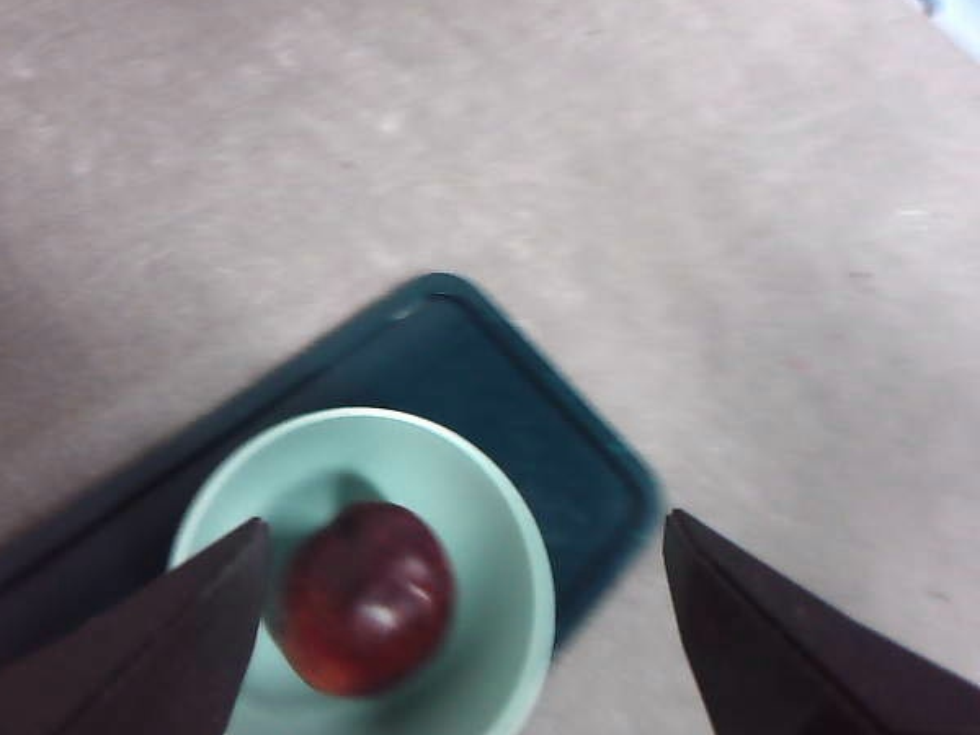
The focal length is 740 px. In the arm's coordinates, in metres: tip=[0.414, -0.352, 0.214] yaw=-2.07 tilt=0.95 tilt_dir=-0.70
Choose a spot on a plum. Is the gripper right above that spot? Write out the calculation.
Plum: pixel (369, 598)
Where the gripper would land: (353, 686)
Gap right in the image ≈ 0.001 m
Gap up in the image ≈ 0.025 m
Image right, in the arm's axes = (cos(yaw), sin(yaw)) = (cos(-2.07), sin(-2.07)) = (-0.479, -0.878)
Image up, in the arm's axes = (-sin(yaw), cos(yaw)) = (0.878, -0.479)
Move = gap right · image right + gap up · image up = 0.001 · (-0.479, -0.878) + 0.025 · (0.878, -0.479) = (0.021, -0.013) m
Target = tip + move = (0.414, -0.352) + (0.021, -0.013) = (0.435, -0.365) m
Length of the move = √(0.021² + (-0.013)²) = 0.025 m
Lined up (within 0.02 m)? 0.025 ≥ 0.02, so no
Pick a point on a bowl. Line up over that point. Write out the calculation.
Bowl: pixel (497, 518)
Where the gripper would land: (353, 686)
Gap right in the image ≈ 0.046 m
Gap up in the image ≈ 0.056 m
Image right, in the arm's axes = (cos(yaw), sin(yaw)) = (cos(-2.07), sin(-2.07)) = (-0.479, -0.878)
Image up, in the arm's axes = (-sin(yaw), cos(yaw)) = (0.878, -0.479)
Move = gap right · image right + gap up · image up = 0.046 · (-0.479, -0.878) + 0.056 · (0.878, -0.479) = (0.027, -0.067) m
Target = tip + move = (0.414, -0.352) + (0.027, -0.067) = (0.441, -0.419) m
Length of the move = √(0.027² + (-0.067)²) = 0.072 m
Lined up before moving (within 0.02 m)? 0.072 ≥ 0.02, so no
